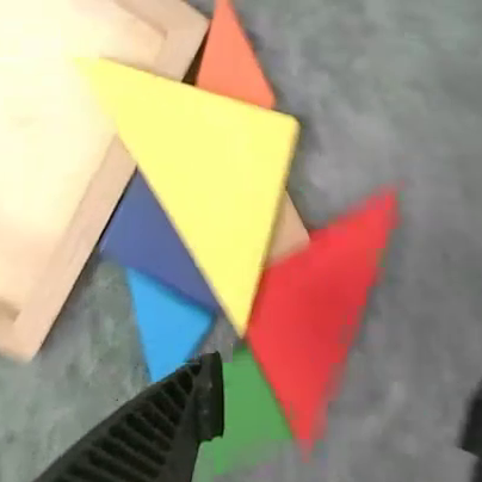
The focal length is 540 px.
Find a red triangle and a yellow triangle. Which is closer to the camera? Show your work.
Red triangle: at (317, 309), depth ≈ 19.0 cm
Yellow triangle: at (204, 155), depth ≈ 16.5 cm
Depths: 16.5 < 19.0
Closer: yellow triangle
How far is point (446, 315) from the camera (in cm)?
20.9
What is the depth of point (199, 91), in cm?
16.1
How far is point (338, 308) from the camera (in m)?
0.191
